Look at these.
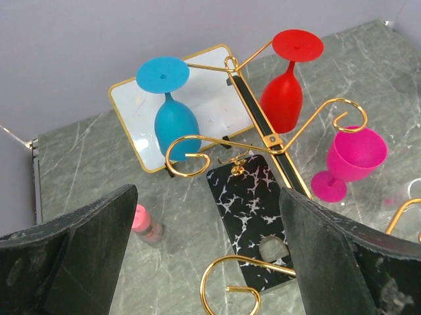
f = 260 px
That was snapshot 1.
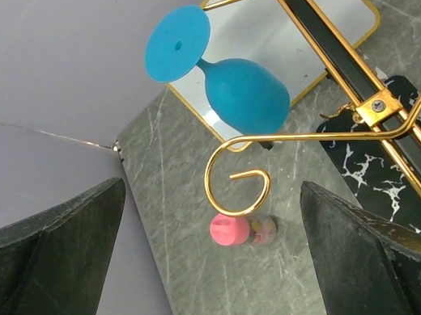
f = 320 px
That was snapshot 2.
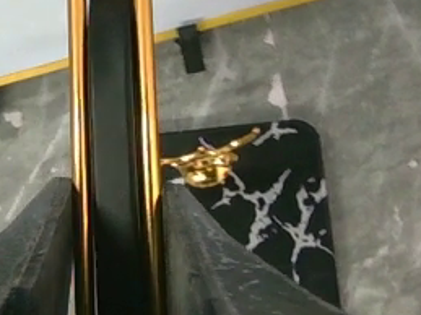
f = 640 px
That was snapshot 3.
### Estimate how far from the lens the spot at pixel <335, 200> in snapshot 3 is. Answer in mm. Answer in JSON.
{"result_mm": 406}

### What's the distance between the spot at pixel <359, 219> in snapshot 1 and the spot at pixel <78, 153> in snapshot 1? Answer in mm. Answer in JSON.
{"result_mm": 670}

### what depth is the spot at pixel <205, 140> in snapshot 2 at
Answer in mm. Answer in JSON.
{"result_mm": 605}

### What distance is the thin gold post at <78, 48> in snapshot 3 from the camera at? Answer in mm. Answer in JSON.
{"result_mm": 139}

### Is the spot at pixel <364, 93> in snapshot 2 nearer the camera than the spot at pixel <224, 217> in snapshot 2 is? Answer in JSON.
{"result": true}

